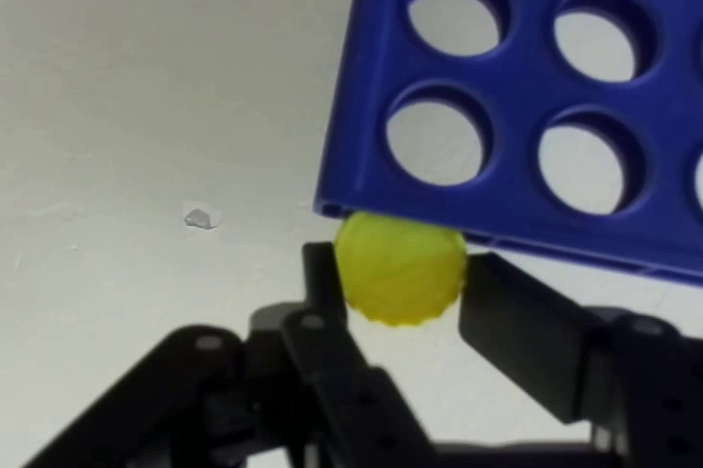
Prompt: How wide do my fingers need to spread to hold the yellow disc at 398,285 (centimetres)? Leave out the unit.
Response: 3.0

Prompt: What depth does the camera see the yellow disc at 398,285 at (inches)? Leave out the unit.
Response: 6.3

